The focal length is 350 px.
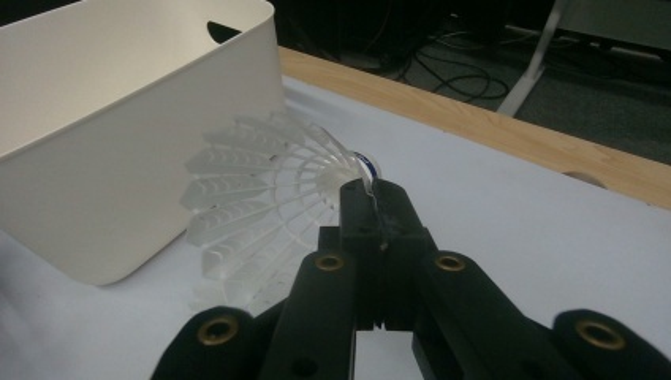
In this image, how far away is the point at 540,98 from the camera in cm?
148.1

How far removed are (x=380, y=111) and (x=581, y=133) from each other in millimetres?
1273

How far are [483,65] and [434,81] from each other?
0.947 feet

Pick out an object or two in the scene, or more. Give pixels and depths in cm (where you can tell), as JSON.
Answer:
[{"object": "white bin", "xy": [119, 159], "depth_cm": 22.6}, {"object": "white shuttlecock", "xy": [261, 197]}]

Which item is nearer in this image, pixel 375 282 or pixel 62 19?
pixel 375 282

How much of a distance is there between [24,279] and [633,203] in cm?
55.1

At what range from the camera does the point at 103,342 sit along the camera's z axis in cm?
25.6

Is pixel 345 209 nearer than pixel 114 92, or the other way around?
pixel 345 209

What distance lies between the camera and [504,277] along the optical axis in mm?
278

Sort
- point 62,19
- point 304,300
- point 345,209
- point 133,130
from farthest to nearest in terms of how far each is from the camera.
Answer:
point 62,19 → point 133,130 → point 345,209 → point 304,300

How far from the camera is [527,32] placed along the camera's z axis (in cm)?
177.7

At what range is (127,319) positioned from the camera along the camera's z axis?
10.51 inches

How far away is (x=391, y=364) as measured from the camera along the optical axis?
0.784 feet

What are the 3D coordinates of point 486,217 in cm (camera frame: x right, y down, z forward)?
(14.0, 2.6, 31.7)

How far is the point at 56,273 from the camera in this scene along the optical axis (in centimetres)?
29.6

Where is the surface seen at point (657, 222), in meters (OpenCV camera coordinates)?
(0.288, 0.030, 0.306)

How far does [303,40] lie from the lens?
4.971 feet

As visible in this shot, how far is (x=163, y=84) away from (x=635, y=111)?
1.793 m
